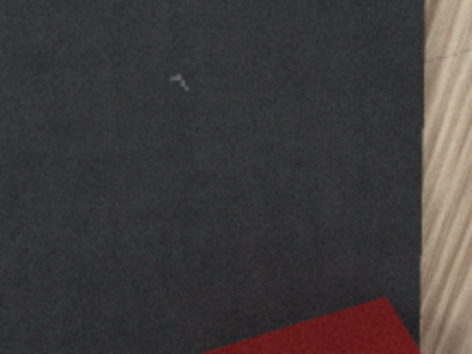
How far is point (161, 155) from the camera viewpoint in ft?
0.528

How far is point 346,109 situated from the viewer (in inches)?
6.33

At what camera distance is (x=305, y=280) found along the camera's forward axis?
0.170 m

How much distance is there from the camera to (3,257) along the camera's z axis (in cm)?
16.4

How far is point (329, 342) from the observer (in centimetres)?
15.9

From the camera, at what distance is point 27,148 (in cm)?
15.9

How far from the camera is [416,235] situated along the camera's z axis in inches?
6.64
